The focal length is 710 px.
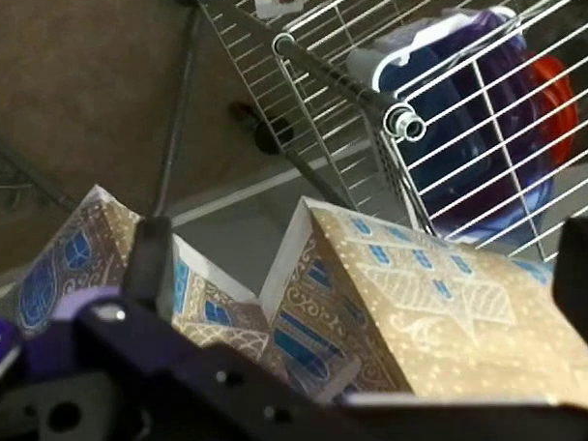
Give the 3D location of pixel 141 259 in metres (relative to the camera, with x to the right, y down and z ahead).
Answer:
(-0.029, 0.007, 0.135)

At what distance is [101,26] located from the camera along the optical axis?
1.44 m

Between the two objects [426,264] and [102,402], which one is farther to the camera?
[426,264]

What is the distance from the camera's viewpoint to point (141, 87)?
1521 mm

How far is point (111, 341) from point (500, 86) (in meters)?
0.80

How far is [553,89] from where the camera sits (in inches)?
35.03

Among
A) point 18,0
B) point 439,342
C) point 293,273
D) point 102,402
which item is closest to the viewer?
point 102,402

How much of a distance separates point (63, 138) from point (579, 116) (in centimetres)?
103.5

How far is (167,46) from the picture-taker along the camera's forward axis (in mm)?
1504

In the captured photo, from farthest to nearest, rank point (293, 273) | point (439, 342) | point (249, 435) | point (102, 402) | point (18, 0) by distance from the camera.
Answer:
point (18, 0) → point (293, 273) → point (439, 342) → point (102, 402) → point (249, 435)

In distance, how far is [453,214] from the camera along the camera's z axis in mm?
930

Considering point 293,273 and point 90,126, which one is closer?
point 293,273

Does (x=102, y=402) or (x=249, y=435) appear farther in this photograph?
(x=102, y=402)

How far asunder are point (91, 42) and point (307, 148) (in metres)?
0.51

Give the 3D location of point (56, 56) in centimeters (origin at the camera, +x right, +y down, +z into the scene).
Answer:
(-49.5, -34.2, 143.1)

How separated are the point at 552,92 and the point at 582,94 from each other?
5.0 cm

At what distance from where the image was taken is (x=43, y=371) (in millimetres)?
110

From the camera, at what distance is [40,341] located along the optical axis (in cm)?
11.4

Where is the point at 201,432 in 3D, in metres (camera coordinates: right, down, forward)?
(-0.012, 0.027, 0.090)

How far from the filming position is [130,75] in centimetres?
150.2

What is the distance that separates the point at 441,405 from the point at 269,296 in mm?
500

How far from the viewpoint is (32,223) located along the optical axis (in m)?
1.58

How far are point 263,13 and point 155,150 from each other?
1.417 ft
